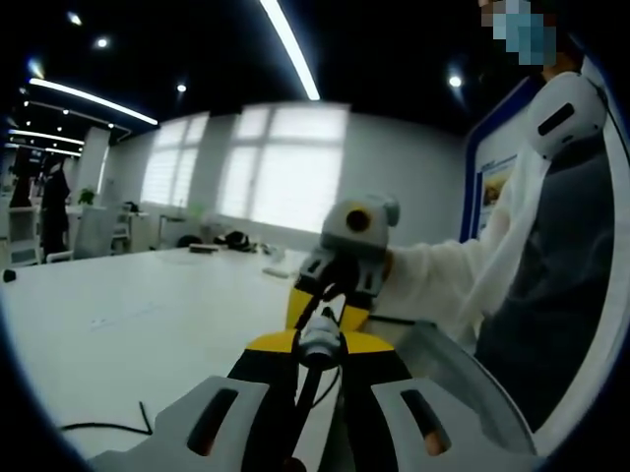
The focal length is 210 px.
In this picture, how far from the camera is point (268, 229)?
approx. 2.57 m

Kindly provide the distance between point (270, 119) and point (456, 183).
approx. 2.60 m

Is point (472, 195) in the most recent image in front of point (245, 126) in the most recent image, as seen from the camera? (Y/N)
Y

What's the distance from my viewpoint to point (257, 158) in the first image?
approx. 2.56 m

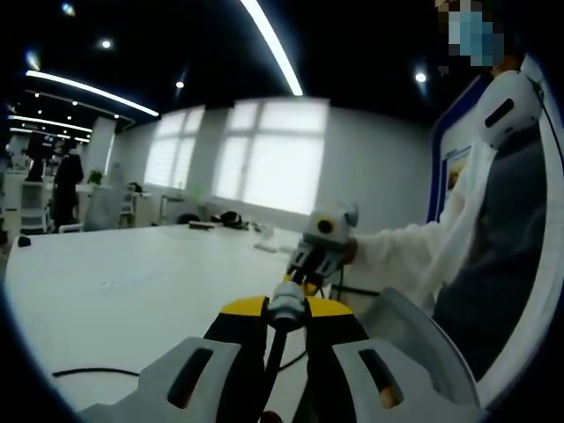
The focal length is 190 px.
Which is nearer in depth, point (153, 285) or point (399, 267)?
point (399, 267)

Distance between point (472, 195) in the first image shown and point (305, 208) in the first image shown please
approx. 2.01 m

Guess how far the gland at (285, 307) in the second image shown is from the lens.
approx. 0.09 m

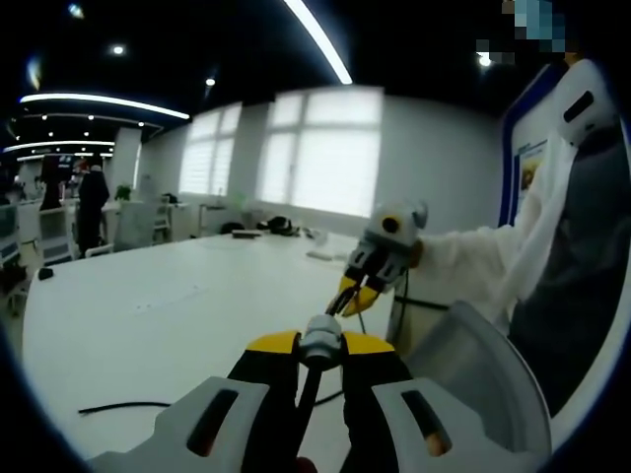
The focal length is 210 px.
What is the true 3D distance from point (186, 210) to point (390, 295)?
approx. 3.25 m

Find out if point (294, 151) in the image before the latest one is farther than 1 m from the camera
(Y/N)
Y

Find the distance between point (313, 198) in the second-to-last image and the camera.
approx. 2.45 m

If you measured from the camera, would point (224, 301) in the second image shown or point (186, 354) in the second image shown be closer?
point (186, 354) in the second image shown

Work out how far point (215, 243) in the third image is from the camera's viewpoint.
approx. 1.16 m

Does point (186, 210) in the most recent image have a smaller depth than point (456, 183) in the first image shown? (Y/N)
N

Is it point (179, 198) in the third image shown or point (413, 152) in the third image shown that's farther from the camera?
point (179, 198) in the third image shown

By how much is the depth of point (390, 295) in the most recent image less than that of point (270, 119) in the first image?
1.72 m

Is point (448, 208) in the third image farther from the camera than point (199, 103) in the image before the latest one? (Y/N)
N

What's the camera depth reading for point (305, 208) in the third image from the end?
approx. 2.48 m

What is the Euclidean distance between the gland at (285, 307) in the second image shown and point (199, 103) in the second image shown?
approx. 3.94 m

